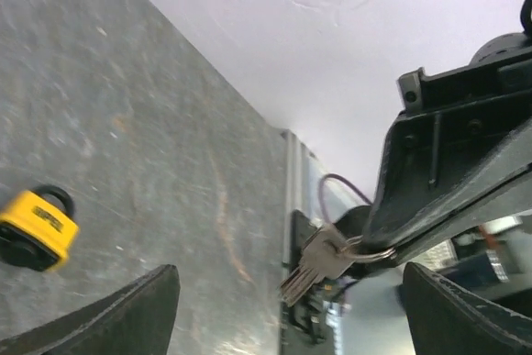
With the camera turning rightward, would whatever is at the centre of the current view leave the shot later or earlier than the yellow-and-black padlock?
Later.
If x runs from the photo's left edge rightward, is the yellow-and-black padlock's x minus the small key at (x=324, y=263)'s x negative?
Yes.
